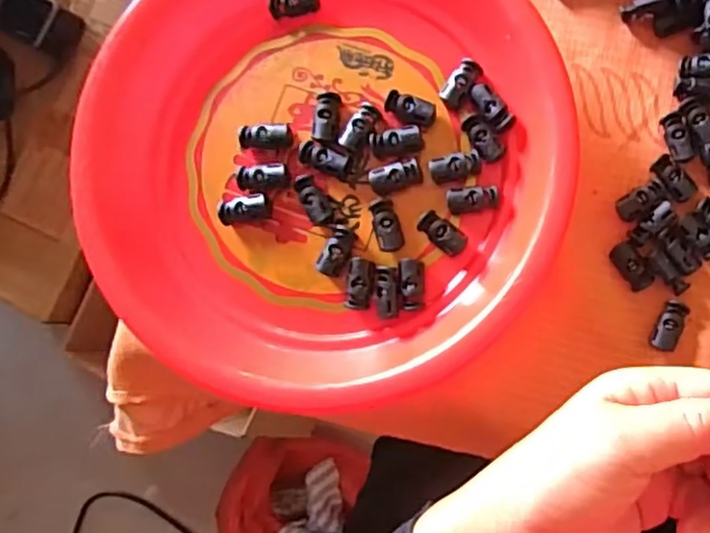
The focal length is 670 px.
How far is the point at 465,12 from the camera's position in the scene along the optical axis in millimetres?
362

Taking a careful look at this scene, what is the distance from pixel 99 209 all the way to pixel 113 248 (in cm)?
2.3

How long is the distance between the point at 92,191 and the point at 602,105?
279 millimetres

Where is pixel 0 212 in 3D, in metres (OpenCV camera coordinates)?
(-0.377, -0.058, 0.840)

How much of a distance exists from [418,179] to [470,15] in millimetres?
92

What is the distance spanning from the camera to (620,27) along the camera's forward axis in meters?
0.36

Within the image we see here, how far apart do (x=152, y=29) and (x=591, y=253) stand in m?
0.27

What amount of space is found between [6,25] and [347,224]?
62.4cm

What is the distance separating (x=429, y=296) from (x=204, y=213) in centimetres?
13.5

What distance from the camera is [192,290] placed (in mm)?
389

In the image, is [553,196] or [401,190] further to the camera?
[401,190]

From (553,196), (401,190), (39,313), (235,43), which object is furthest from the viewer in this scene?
(39,313)

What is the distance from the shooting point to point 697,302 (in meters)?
0.33

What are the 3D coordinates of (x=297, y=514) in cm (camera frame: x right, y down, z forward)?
(-6.6, 31.6, 87.9)

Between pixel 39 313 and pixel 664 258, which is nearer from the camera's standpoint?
pixel 664 258

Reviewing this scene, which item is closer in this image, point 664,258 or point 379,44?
point 664,258

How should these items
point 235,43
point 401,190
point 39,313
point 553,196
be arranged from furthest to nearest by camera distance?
point 39,313, point 235,43, point 401,190, point 553,196

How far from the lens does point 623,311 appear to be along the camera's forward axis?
1.114 ft

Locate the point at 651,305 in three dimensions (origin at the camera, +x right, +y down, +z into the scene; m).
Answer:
(0.158, 0.021, 0.335)

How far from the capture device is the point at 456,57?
1.204 feet

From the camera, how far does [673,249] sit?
0.33 m

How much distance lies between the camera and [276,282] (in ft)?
1.25

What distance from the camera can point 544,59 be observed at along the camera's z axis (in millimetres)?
337
